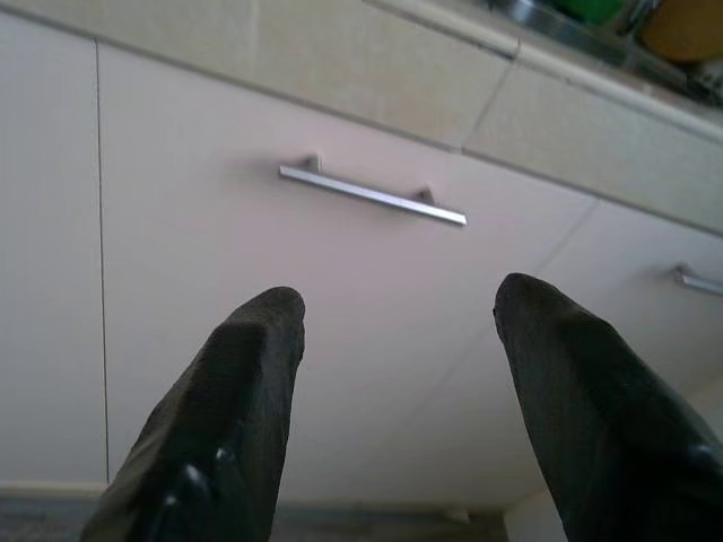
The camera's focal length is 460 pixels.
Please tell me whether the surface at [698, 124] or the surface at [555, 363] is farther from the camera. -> The surface at [698, 124]
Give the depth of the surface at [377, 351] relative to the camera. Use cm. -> 53.1 cm
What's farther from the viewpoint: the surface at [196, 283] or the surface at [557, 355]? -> The surface at [196, 283]
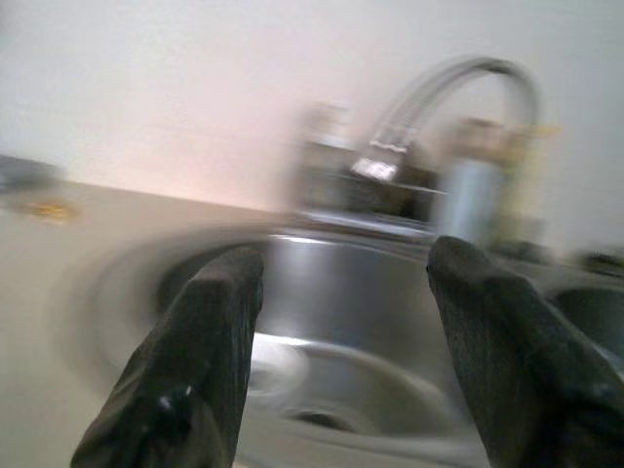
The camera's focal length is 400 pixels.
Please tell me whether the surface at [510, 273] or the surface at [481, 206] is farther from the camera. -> The surface at [481, 206]
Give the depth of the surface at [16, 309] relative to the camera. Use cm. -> 27.7 cm
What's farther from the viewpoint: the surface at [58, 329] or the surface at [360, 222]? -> The surface at [360, 222]
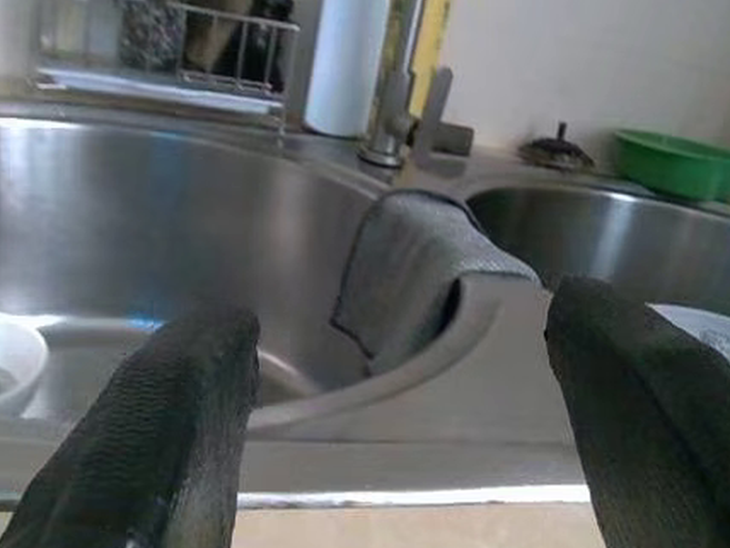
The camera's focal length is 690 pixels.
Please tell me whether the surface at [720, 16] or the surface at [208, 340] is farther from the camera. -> The surface at [720, 16]
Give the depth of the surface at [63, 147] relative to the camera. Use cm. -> 49.2 cm
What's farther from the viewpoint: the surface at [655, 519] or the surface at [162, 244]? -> The surface at [162, 244]
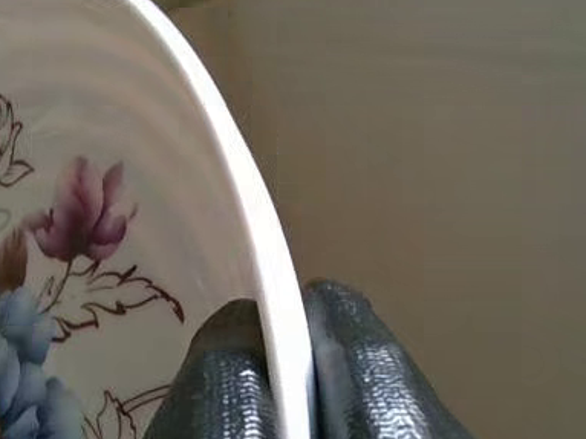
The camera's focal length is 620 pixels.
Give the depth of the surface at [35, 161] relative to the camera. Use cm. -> 14.2 cm
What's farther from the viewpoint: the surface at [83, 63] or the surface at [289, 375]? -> The surface at [83, 63]
